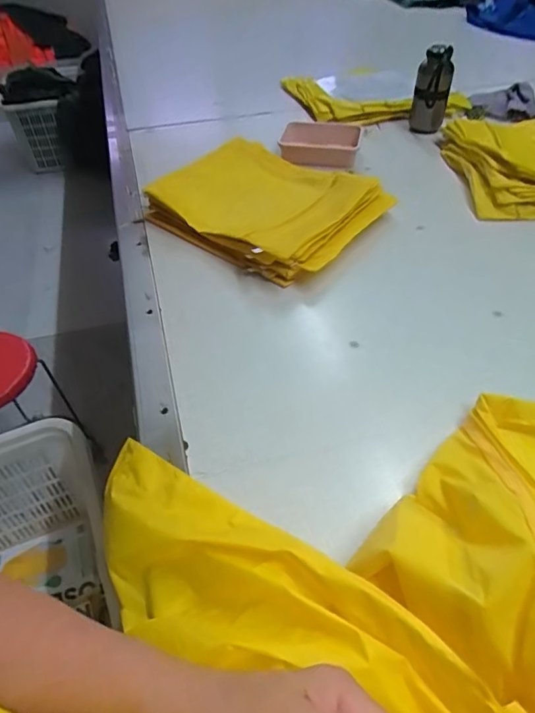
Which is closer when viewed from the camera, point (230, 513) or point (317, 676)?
point (317, 676)

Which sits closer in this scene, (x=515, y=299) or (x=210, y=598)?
(x=210, y=598)

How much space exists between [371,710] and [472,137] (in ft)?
3.538

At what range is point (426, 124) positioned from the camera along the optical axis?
1.132 meters

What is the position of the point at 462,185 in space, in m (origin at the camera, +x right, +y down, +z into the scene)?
(0.380, -0.334, 0.942)

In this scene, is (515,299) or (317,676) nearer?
(317,676)

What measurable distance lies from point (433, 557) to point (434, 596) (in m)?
0.033

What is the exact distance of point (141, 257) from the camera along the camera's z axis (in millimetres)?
840

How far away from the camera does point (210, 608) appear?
42.9 centimetres

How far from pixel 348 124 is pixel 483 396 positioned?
81.0 centimetres

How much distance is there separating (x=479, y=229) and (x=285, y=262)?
36.6cm

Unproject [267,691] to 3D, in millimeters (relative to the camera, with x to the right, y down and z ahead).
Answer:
(0, 150, 216)

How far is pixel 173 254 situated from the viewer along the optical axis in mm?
822

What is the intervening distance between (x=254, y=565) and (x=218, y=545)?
37mm

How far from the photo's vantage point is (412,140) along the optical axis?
1148mm

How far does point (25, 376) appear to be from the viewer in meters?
1.147

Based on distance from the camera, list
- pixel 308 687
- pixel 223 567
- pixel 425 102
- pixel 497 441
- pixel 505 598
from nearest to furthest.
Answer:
1. pixel 308 687
2. pixel 505 598
3. pixel 223 567
4. pixel 497 441
5. pixel 425 102

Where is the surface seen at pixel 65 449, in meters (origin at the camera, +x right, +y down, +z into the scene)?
(-0.467, 0.215, 1.115)

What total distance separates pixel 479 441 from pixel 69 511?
1.141 metres

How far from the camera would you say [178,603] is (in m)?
0.447

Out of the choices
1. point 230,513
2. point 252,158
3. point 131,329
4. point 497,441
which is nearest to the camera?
point 230,513

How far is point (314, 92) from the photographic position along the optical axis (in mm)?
1318

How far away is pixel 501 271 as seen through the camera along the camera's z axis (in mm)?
759
